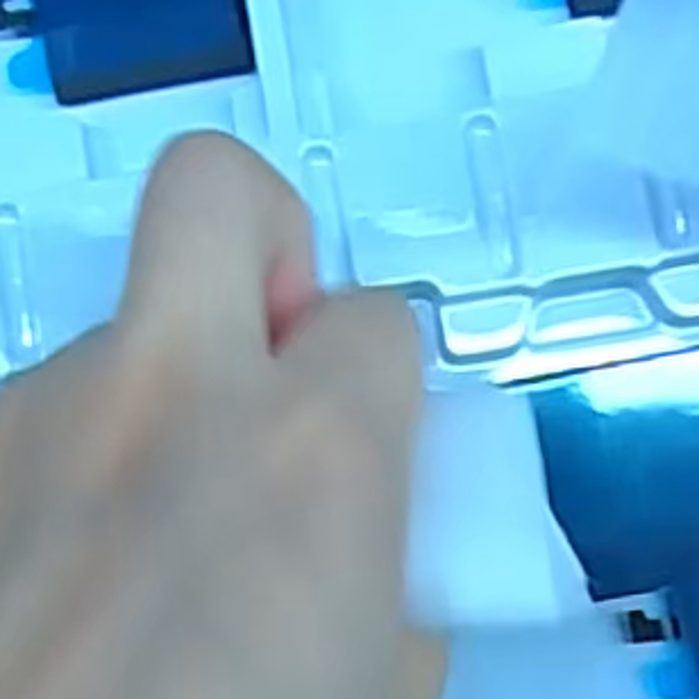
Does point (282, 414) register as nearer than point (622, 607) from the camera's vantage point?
Yes

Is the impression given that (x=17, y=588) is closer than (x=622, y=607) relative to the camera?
Yes

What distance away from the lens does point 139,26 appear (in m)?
0.251

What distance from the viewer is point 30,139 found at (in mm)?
245

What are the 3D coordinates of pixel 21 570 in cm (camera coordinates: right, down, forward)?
(-4.2, 2.8, 15.7)

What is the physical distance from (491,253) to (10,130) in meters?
0.096

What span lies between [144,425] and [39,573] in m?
0.024

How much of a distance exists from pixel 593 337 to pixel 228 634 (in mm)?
119

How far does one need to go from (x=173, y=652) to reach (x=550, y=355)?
119 millimetres

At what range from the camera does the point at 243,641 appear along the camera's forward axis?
0.151m

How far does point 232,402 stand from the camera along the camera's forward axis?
167 millimetres

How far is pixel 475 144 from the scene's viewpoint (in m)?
0.240

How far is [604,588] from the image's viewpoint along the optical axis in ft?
0.770

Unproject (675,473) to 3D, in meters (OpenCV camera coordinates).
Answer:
(0.059, 0.023, 0.237)

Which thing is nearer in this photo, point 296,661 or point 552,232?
point 296,661

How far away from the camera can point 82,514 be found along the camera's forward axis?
16.0cm

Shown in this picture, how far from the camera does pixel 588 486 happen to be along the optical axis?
0.236m

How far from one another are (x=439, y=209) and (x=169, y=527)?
0.103 metres

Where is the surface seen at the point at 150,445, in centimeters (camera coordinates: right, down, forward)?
(-2.6, 1.3, 16.3)

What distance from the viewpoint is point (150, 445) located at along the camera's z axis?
0.536 feet
